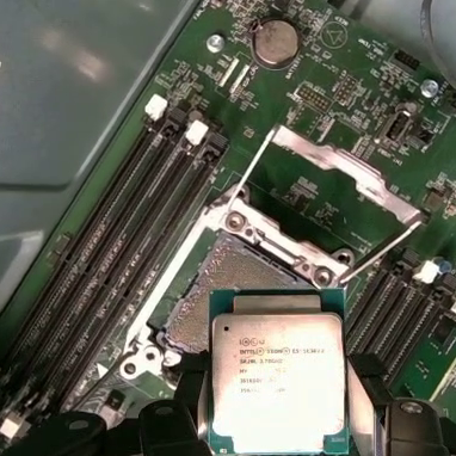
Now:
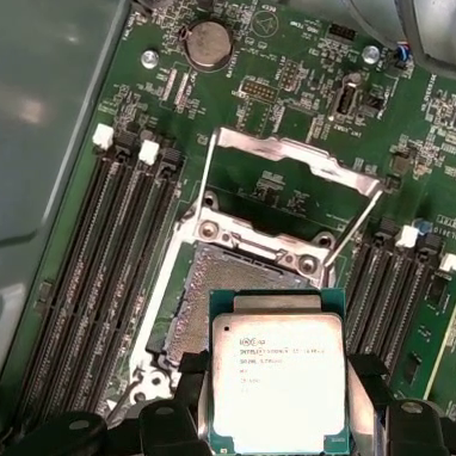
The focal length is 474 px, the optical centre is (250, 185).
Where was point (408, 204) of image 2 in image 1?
[432, 241]
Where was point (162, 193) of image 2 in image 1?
[198, 176]
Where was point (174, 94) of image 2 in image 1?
[231, 83]
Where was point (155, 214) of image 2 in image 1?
[187, 194]
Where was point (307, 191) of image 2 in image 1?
[337, 206]
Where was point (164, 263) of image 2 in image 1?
[183, 243]
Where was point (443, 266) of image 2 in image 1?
[455, 309]
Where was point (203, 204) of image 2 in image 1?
[237, 195]
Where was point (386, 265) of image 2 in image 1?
[398, 295]
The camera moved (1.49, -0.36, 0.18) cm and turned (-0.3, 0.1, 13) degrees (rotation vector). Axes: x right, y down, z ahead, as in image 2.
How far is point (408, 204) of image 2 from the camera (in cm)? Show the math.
Match in image 1: (432, 241)
Lens distortion: small
With the camera's turn undone = (432, 241) rotated by (0.3, -0.1, -13) degrees = (439, 196)
Parallax in x = 439 - 408 = 31 px
Pixels from centre = 439 - 250 = 189 px
Depth = (focal length × move right - pixels from centre × move ahead) / parallax = (474 × 1.49 - 189 × 0.18) / 31 = (706.26 - 34.02) / 31 = 672.24 / 31 = 21.7 cm
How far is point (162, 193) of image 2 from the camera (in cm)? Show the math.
Match in image 1: (198, 176)
Lens distortion: small
With the camera's turn undone = (198, 176) rotated by (0.3, -0.1, -13) degrees = (196, 186)
Parallax in x = 196 - 162 = 34 px
Pixels from centre = 196 - 250 = -54 px
Depth = (focal length × move right - pixels from centre × move ahead) / parallax = (474 × 1.49 - (-54) × 0.18) / 34 = (706.26 - (-9.72)) / 34 = 715.98 / 34 = 21.1 cm
